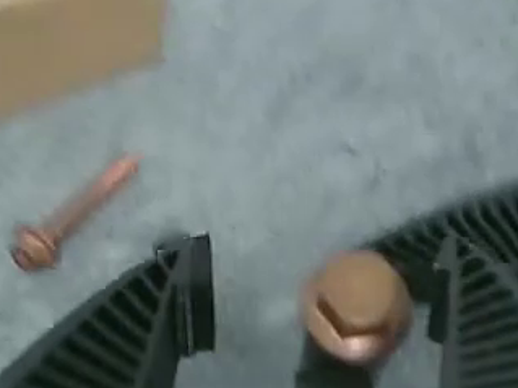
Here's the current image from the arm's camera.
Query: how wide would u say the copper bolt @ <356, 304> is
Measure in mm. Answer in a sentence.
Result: The real-world width of the copper bolt @ <356, 304> is close to 20 millimeters.
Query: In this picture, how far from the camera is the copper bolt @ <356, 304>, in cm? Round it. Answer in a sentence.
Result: The distance between the lens and the copper bolt @ <356, 304> is 14 centimeters.
